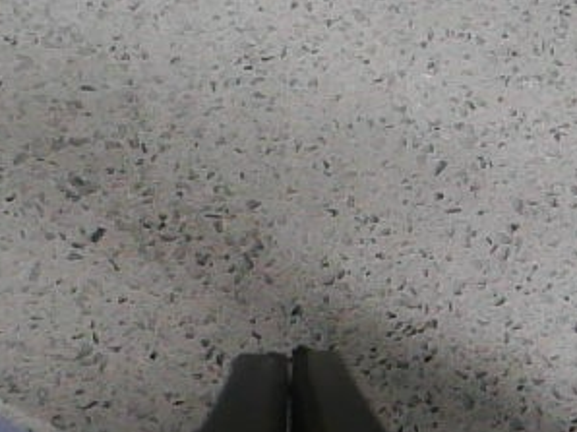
Q1. Depth of the spot at [492, 154] from the viewer?
(A) 15.3 cm
(B) 33.2 cm
(C) 22.6 cm
(D) 10.4 cm
A1. (C) 22.6 cm

Q2. Depth of the spot at [535, 179] from the viewer?
(A) 10.5 cm
(B) 47.6 cm
(C) 22.4 cm
A2. (C) 22.4 cm

Q3. Depth of the spot at [546, 115] from the viewer?
(A) 13.9 cm
(B) 23.1 cm
(C) 38.5 cm
A3. (B) 23.1 cm

Q4. Depth of the spot at [494, 188] from the viewer?
(A) 22.2 cm
(B) 54.5 cm
(C) 85.5 cm
(D) 34.7 cm
A4. (A) 22.2 cm

Q5. Depth of the spot at [45, 305] from the viewer?
(A) 36.7 cm
(B) 20.2 cm
A5. (B) 20.2 cm

